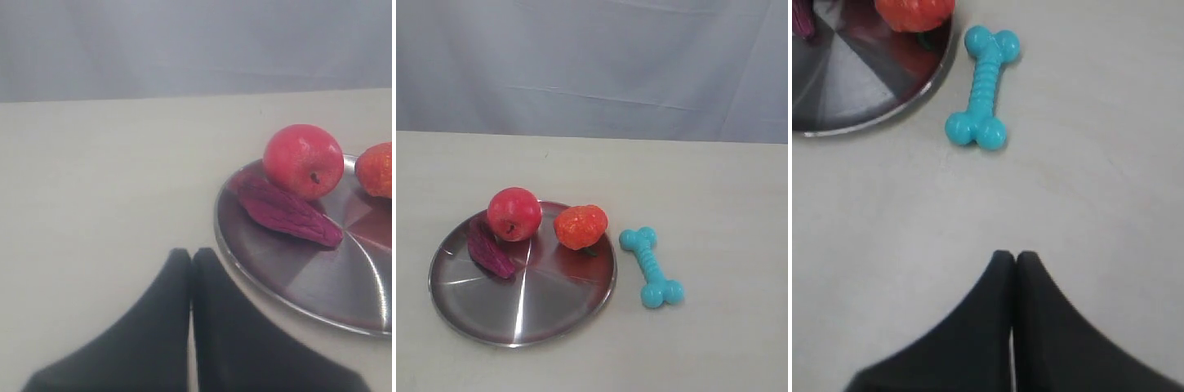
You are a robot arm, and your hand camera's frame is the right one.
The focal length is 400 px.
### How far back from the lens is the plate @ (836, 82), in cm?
42.9

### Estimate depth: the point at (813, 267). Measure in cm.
37.1

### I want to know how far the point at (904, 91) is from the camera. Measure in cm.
41.9

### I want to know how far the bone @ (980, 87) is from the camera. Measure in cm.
40.0

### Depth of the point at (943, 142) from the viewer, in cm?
40.8

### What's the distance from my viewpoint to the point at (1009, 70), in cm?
43.4

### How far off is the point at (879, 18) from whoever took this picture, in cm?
45.4

